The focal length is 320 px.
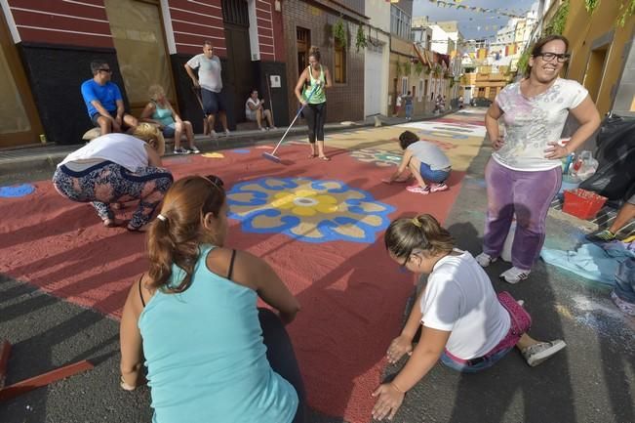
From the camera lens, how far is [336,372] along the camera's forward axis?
1.71 meters

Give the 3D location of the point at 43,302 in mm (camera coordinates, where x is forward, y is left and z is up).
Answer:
(2160, 1867, -618)

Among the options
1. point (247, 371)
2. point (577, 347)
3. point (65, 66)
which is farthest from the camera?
point (65, 66)

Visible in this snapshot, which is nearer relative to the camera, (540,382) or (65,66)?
(540,382)

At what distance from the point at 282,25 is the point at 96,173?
9.38 meters

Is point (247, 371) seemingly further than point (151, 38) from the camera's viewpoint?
No

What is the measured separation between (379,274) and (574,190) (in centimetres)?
302

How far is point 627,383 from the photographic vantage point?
5.36 feet

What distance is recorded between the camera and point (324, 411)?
1510 millimetres

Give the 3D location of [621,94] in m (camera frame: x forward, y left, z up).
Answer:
(5.29, -5.07, 1.95)

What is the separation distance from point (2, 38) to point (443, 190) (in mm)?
7358

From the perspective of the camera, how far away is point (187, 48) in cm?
755

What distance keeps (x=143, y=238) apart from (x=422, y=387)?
2689 millimetres

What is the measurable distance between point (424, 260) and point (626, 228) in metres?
3.09

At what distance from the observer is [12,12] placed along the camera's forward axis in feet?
16.4

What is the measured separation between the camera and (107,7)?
6.28 meters

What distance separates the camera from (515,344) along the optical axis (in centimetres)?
178

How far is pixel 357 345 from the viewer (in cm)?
189

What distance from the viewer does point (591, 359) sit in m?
1.79

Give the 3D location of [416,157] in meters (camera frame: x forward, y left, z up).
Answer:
(4.45, -1.38, 0.75)

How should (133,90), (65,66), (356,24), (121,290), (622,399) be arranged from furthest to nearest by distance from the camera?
(356,24) → (133,90) → (65,66) → (121,290) → (622,399)

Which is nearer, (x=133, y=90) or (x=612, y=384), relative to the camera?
(x=612, y=384)

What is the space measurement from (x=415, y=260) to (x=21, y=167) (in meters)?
5.80
